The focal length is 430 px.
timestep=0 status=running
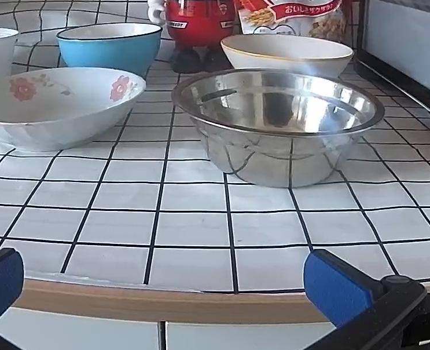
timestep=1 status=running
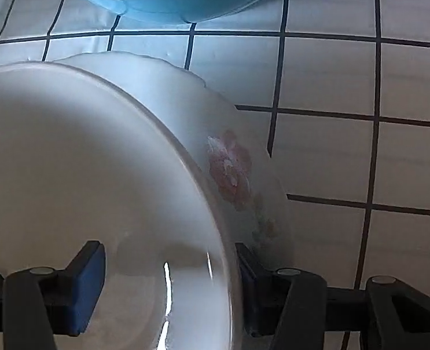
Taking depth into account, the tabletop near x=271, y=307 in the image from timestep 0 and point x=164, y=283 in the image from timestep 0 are 59mm apart.
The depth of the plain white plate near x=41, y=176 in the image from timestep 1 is 158mm.
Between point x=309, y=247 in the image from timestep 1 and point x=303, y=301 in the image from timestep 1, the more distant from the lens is point x=309, y=247 in the image from timestep 1.
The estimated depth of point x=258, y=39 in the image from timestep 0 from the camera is 538mm.
